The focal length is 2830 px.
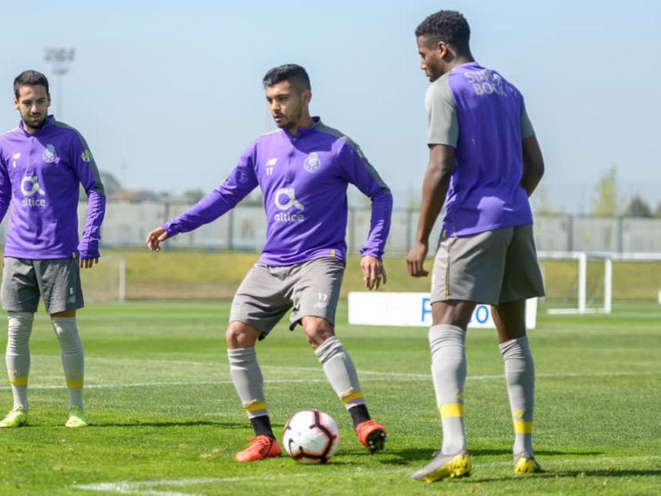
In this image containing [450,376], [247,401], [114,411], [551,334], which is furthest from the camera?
[551,334]

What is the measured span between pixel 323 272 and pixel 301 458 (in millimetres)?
1109

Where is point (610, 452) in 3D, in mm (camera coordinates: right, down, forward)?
(1651, 1206, 16697)

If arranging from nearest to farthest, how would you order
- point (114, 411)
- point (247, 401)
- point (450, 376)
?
point (450, 376) < point (247, 401) < point (114, 411)

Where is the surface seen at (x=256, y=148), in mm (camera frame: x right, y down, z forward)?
(-424, -573, 16263)

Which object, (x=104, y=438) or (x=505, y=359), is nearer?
(x=505, y=359)

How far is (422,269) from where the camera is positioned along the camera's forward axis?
13.7m

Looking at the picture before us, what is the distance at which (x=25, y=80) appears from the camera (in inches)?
735

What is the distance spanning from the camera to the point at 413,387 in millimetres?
26849

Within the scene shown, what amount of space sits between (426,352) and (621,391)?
13346 millimetres

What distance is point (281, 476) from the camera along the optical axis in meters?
13.9

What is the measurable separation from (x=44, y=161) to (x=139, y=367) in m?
13.2

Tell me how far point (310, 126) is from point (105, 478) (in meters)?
3.24

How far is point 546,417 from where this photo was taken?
2124cm

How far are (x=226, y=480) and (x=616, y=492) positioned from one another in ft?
6.17

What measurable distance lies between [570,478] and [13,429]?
17.6 feet

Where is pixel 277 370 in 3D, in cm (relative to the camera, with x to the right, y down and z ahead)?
(-59, 136, 3137)

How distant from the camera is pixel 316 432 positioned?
48.8 ft

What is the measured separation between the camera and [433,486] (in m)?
13.1

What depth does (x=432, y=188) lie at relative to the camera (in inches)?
528

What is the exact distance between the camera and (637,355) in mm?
39557

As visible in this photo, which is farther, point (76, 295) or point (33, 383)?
point (33, 383)

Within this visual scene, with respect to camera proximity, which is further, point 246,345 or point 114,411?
point 114,411
